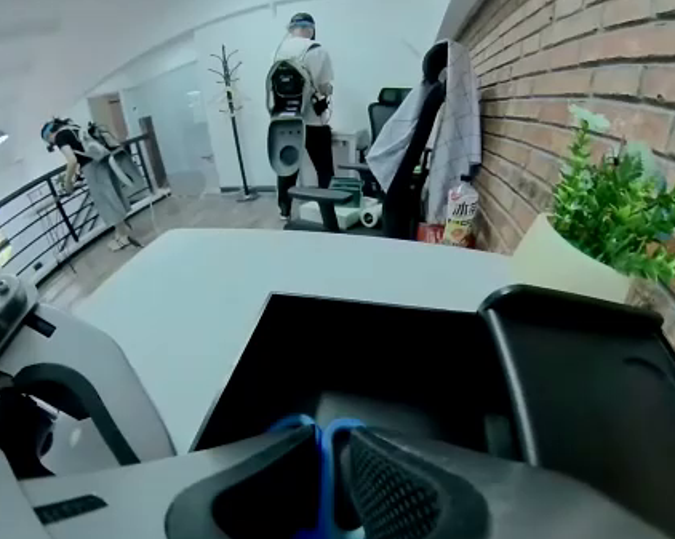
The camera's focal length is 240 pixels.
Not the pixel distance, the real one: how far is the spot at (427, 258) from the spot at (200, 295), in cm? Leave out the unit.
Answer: 25.6
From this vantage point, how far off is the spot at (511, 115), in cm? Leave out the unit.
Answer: 57.4
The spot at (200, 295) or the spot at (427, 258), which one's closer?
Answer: spot at (200, 295)
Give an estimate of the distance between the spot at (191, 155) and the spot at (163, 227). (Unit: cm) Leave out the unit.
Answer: 125.8
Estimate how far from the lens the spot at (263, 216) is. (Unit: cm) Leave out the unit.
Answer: 247.0
